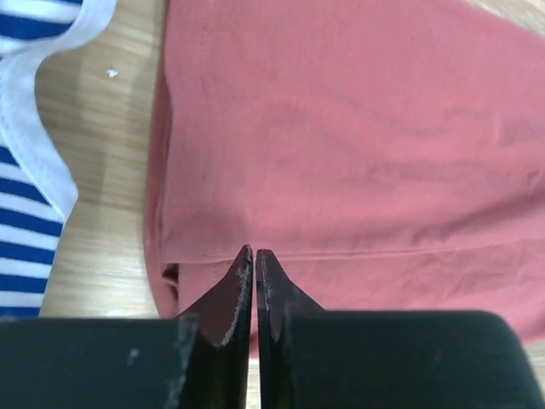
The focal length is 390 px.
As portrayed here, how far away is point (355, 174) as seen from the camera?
21.5cm

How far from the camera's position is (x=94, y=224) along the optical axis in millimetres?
168

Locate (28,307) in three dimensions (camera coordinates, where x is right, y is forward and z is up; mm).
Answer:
(-79, 122, -34)

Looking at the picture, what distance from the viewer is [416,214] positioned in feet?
0.786

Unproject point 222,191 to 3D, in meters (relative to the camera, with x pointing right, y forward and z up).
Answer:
(-0.024, 0.184, 0.006)

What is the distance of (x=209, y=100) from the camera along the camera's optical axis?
172mm

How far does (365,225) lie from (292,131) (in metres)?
0.074

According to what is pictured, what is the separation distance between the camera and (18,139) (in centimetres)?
11.7

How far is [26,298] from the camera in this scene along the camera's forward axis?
0.397ft

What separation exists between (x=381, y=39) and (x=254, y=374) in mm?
181

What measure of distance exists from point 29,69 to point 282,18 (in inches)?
4.27

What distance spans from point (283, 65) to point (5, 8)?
0.123 m

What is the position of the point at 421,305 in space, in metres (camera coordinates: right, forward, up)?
(0.098, 0.254, -0.067)

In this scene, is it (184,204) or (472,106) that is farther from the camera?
(472,106)

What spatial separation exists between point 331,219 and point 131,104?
4.65 inches

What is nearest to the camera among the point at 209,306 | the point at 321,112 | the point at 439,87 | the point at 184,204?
the point at 209,306

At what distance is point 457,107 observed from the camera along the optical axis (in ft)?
0.759

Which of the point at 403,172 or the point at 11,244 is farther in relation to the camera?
the point at 403,172

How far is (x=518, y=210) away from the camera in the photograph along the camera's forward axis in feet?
0.886

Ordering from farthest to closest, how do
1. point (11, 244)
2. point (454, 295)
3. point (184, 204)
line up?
1. point (454, 295)
2. point (184, 204)
3. point (11, 244)

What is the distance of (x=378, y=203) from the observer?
22.6cm

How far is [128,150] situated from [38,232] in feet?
0.184

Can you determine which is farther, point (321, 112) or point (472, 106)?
point (472, 106)
